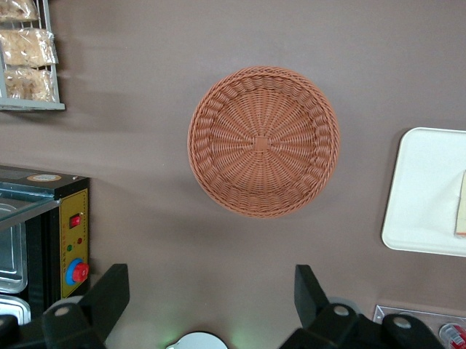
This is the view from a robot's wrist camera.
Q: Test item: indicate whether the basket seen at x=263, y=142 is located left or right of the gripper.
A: right
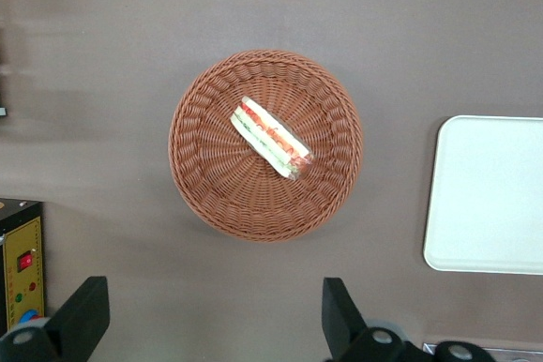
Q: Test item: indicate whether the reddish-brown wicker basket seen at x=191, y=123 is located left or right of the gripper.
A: left
